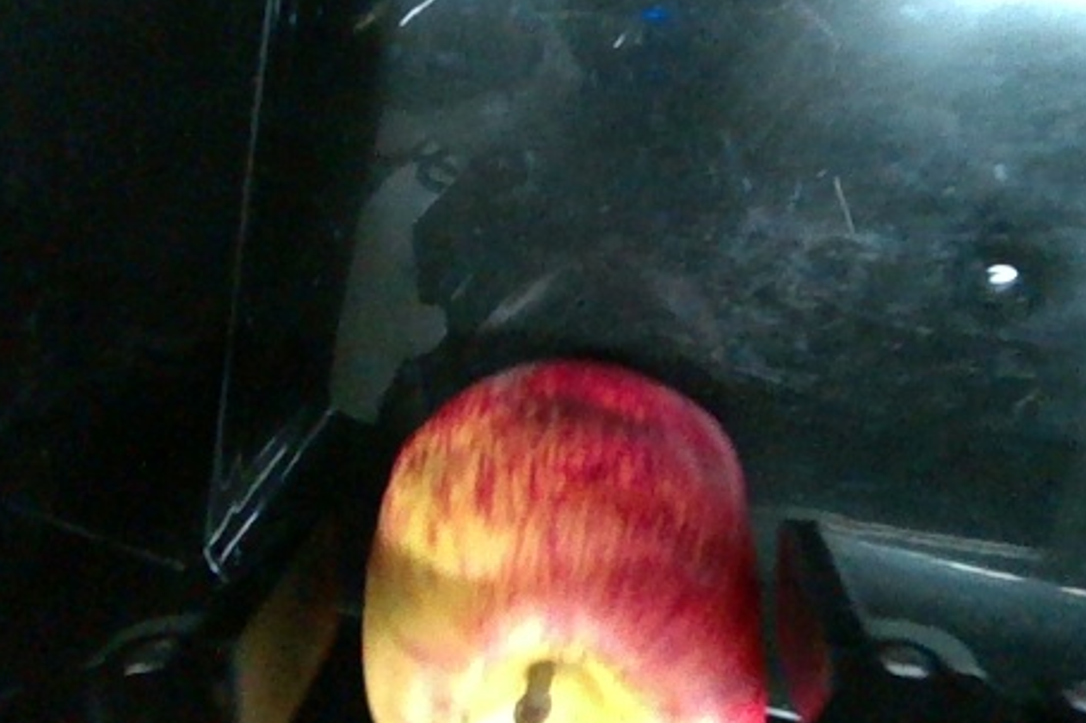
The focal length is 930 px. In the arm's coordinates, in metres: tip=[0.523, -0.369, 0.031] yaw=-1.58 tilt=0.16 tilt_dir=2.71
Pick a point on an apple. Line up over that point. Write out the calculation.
Apple: pixel (562, 578)
Going straight down, the gripper lands at: (553, 584)
Gap right in the picture: about 0.006 m
Gap up in the picture: about 0.023 m
Picture right, in the arm's axes = (cos(yaw), sin(yaw)) = (cos(-1.58), sin(-1.58)) = (-0.009, -1.000)
Picture up, in the arm's axes = (-sin(yaw), cos(yaw)) = (1.000, -0.009)
Move = gap right * picture right + gap up * picture up = 0.006 * (-0.009, -1.000) + 0.023 * (1.000, -0.009) = (0.023, -0.006) m
Target = tip + move = (0.523, -0.369) + (0.023, -0.006) = (0.546, -0.375) m
Distance to move = sqrt(0.023^2 + (-0.006)^2) = 0.024 m
Lined up before moving (within 0.02 m)? 0.024 >= 0.02, so no
